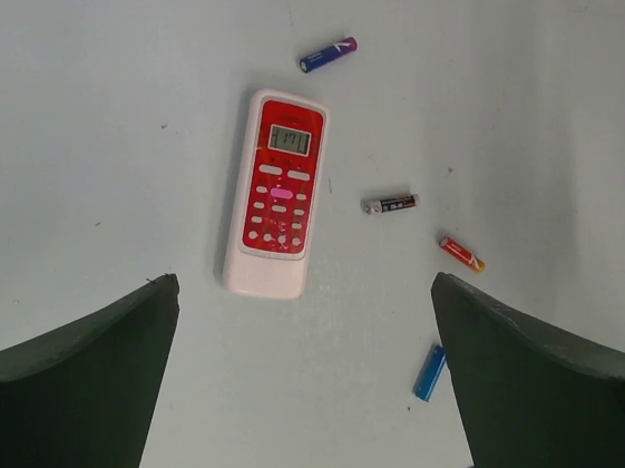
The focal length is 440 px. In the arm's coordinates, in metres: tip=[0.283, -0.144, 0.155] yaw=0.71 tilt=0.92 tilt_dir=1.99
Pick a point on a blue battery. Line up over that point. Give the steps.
Blue battery: at (347, 46)
Where the gripper would land: (234, 249)
Error right in the image ≈ 0.081 m
Error up in the image ≈ 0.139 m
Image right, in the arm's axes = (cos(yaw), sin(yaw)) = (cos(0.71), sin(0.71)) = (0.758, 0.652)
Image up, in the arm's axes = (-sin(yaw), cos(yaw)) = (-0.652, 0.758)
Move = error right × image right + error up × image up = 0.081 × (0.758, 0.652) + 0.139 × (-0.652, 0.758) = (-0.029, 0.158) m
New position = tip + move = (0.283, -0.144) + (-0.029, 0.158) = (0.254, 0.014) m
Length of the move = √((-0.029)² + 0.158²) = 0.161 m
Lined up before moving (within 0.02 m)? 0.161 ≥ 0.02, so no
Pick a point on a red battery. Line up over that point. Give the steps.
Red battery: at (448, 244)
Where the gripper would land: (234, 249)
Error right in the image ≈ 0.167 m
Error up in the image ≈ -0.002 m
Image right, in the arm's axes = (cos(yaw), sin(yaw)) = (cos(0.71), sin(0.71)) = (0.758, 0.652)
Image up, in the arm's axes = (-sin(yaw), cos(yaw)) = (-0.652, 0.758)
Move = error right × image right + error up × image up = 0.167 × (0.758, 0.652) + (-0.002) × (-0.652, 0.758) = (0.128, 0.107) m
New position = tip + move = (0.283, -0.144) + (0.128, 0.107) = (0.411, -0.037) m
Length of the move = √(0.128² + 0.107²) = 0.167 m
Lined up before moving (within 0.02 m)? 0.167 ≥ 0.02, so no
